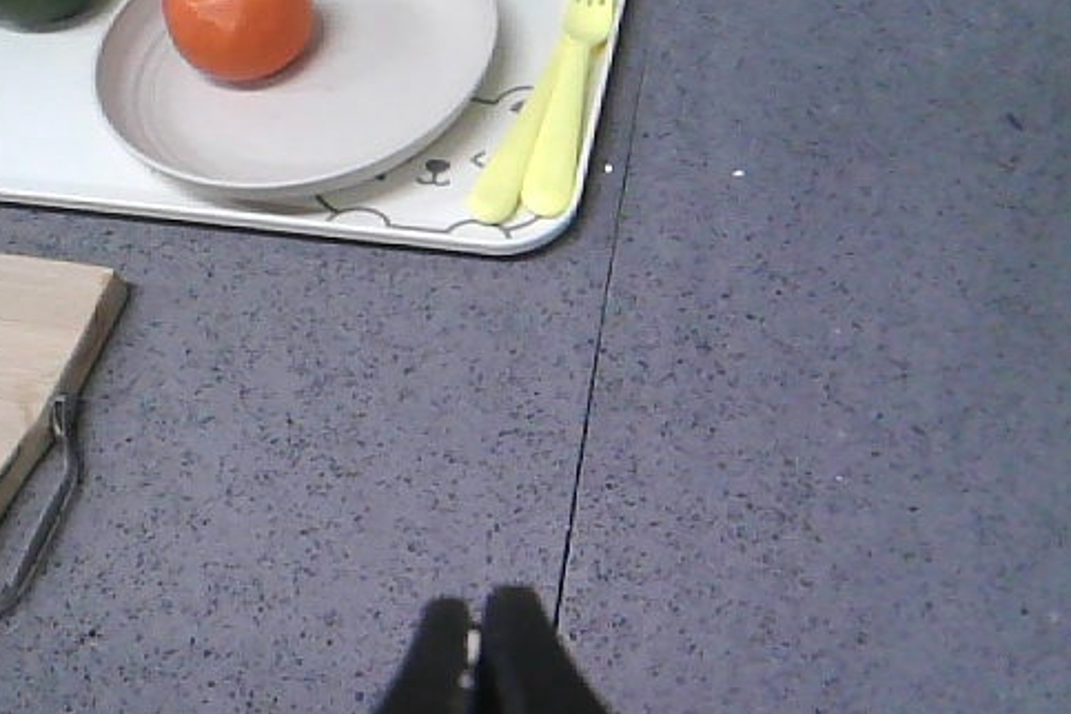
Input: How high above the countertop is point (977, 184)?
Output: 0.0 inches.
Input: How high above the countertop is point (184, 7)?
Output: 2.1 inches.
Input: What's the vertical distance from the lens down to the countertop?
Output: 14.5 inches.
